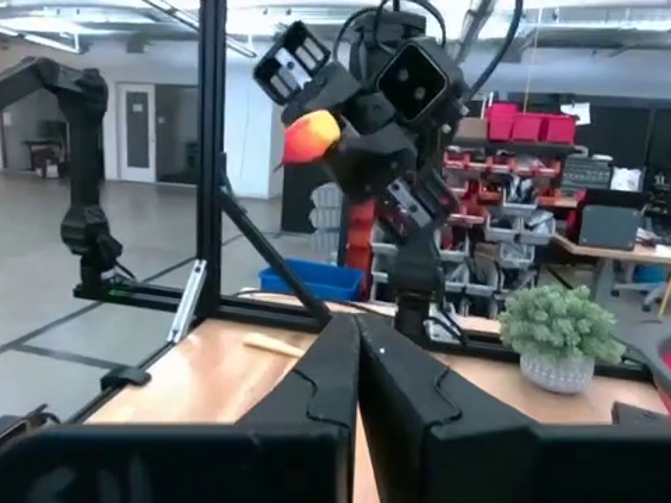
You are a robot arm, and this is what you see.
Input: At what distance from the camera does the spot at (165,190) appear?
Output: 528 cm
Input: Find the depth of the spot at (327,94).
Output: 31 cm
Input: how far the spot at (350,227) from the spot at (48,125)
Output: 447 cm
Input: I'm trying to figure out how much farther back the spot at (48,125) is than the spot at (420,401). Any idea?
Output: 511 cm
